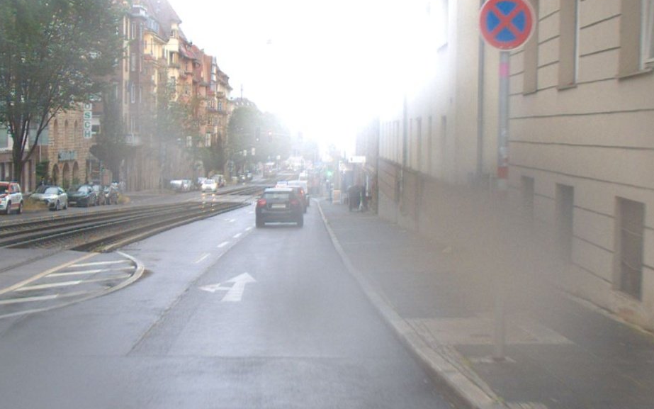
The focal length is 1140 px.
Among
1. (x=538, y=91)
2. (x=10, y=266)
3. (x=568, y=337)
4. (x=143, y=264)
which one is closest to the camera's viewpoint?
(x=568, y=337)

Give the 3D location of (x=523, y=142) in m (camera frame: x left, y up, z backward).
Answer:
(-2.96, 0.90, -17.59)

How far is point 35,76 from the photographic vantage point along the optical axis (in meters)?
61.7

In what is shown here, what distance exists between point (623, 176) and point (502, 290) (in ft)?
8.23

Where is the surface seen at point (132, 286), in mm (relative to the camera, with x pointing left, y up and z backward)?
(2722, -1095, -15931)

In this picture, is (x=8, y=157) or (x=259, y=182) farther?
(x=8, y=157)

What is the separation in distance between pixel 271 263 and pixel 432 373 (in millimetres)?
12099

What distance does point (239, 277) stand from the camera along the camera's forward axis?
17427mm

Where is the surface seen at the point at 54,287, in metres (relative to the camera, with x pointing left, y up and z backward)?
(3.82, -1.10, -15.78)

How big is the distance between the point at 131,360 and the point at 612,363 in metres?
3.72

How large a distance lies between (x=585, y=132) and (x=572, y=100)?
2.60 ft

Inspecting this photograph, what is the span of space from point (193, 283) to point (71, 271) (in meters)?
3.08

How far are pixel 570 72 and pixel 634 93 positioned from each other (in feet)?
11.2

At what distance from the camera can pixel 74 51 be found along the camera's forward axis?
58809 millimetres

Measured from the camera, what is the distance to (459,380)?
8153 millimetres

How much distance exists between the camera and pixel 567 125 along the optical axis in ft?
47.8

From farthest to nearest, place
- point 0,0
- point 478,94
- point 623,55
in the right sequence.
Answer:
point 0,0 > point 478,94 > point 623,55

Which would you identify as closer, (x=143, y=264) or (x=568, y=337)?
(x=568, y=337)

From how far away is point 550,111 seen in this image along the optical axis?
51.8 ft

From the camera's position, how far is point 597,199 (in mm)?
13077

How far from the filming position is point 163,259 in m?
21.4

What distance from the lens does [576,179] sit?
1409 cm
